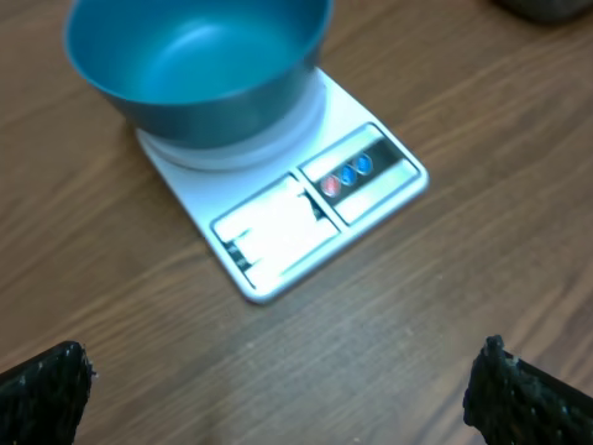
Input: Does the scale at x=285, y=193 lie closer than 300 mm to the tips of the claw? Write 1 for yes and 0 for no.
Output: 1
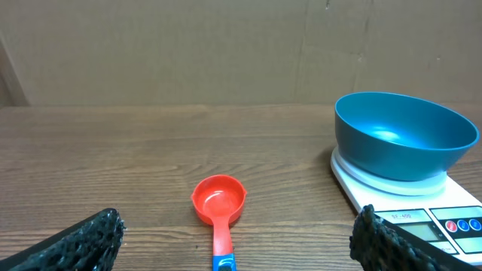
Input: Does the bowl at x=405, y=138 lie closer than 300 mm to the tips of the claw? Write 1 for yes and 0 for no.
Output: 0
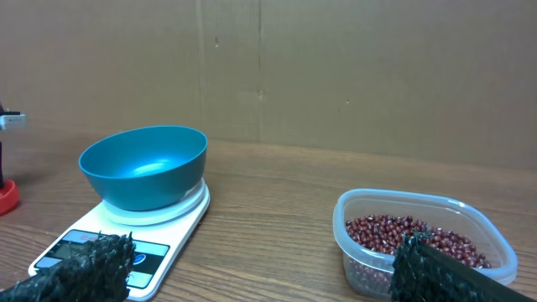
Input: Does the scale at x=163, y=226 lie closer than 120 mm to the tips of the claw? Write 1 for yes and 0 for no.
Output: 0
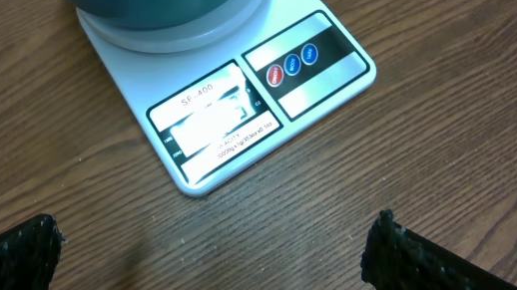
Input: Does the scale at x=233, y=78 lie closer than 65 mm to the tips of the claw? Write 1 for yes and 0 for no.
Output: 0
